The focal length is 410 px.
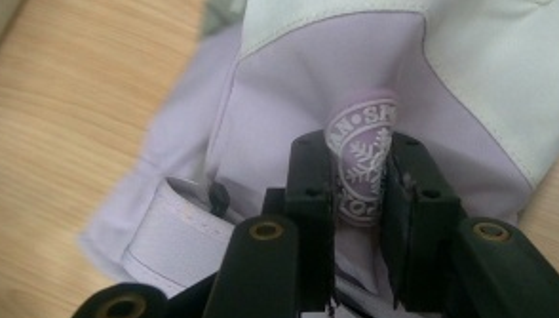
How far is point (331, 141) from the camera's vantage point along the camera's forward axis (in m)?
0.095

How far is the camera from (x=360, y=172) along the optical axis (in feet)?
0.302

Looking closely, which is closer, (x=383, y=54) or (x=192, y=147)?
(x=383, y=54)

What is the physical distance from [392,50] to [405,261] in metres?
0.045

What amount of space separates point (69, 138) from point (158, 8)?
0.364 ft

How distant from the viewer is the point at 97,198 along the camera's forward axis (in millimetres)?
280

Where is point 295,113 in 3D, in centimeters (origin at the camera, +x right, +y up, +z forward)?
(0.4, 1.2, 10.7)

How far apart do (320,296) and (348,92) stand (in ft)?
0.149

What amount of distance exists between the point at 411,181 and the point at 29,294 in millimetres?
282

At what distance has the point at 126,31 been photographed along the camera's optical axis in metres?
0.307

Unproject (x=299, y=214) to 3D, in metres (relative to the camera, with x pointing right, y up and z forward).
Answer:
(0.004, -0.010, 0.076)

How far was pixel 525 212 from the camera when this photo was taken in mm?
208

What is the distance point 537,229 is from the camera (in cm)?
20.4

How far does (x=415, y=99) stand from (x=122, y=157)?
0.226m

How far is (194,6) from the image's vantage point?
296 millimetres

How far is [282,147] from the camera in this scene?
4.49 inches

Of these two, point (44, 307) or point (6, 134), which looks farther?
point (6, 134)

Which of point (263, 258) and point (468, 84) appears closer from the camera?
point (263, 258)

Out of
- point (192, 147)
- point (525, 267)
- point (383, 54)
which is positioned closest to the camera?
point (525, 267)

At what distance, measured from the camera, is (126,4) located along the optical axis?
1.028 feet

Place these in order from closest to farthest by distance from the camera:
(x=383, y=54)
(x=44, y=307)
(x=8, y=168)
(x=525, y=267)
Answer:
1. (x=525, y=267)
2. (x=383, y=54)
3. (x=44, y=307)
4. (x=8, y=168)

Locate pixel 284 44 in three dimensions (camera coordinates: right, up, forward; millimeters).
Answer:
(1, 27, 96)

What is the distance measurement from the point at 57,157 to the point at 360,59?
0.877ft
